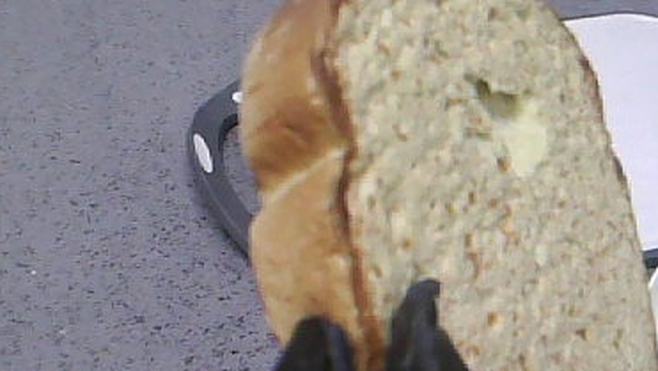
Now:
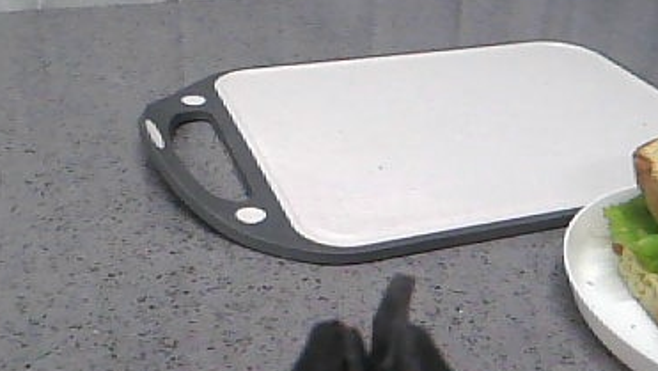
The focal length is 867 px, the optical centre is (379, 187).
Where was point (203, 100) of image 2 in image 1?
hidden
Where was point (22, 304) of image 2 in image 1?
[65, 364]
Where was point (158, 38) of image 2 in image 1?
[209, 8]
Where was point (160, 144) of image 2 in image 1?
[208, 167]
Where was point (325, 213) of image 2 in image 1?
hidden
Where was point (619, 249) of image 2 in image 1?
out of view
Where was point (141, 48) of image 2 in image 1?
[191, 23]
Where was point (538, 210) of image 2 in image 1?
hidden
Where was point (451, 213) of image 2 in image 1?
hidden
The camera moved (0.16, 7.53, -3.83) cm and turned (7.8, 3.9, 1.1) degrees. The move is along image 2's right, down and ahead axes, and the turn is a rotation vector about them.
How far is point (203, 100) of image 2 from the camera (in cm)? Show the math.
In image 1: hidden, so can't triangulate
Estimated depth ≈ 56.7 cm
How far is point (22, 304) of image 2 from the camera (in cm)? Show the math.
In image 1: (65, 364)
Lens distortion: small
Corrected for the turn = (65, 364) rotated by (-7.8, -3.9, -1.1) degrees = (-13, 505)
Shift in y = 505 − 304 = 201 px
Pixels from centre = 505 − 187 = 318 px
Depth = (focal length × move down − pixels from centre × move ahead) / shift = (867 × 7.53 − 318 × (-3.83)) / 201 = (6528.51 − (-1217.94)) / 201 = 7746.45 / 201 = 38.5 cm
